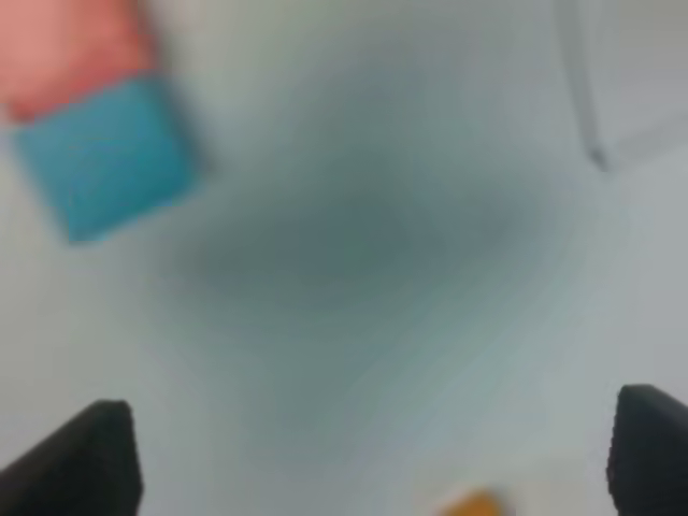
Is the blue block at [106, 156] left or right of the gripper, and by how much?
3.3 in to the left

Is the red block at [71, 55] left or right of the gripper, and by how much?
3.6 in to the left

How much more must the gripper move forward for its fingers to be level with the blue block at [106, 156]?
4.7 in

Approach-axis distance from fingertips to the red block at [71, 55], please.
4.8 in

